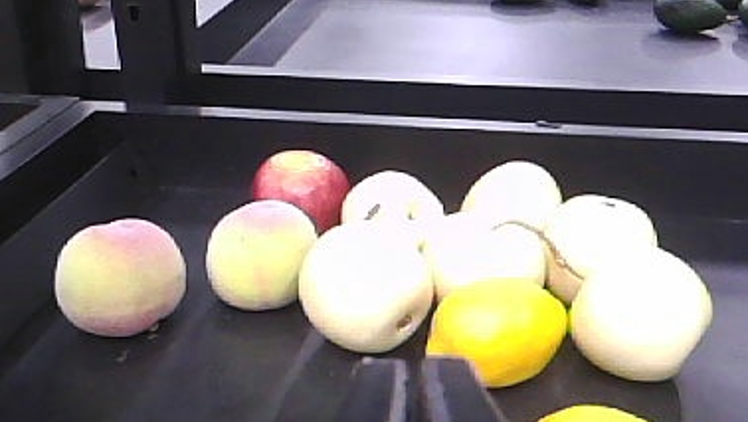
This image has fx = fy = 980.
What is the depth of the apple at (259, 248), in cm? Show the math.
Actual size ≈ 7.8 cm
Endpoints: (239, 308), (275, 201)
Size in the image = √((275 - 239)² + (308 - 201)²) = 113 px
Distance = focal length · actual size / size in the image = 980 · 7.8 / 113 = 67.6 cm
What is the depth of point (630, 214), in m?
0.667
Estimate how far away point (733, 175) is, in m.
0.802
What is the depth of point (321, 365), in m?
0.623
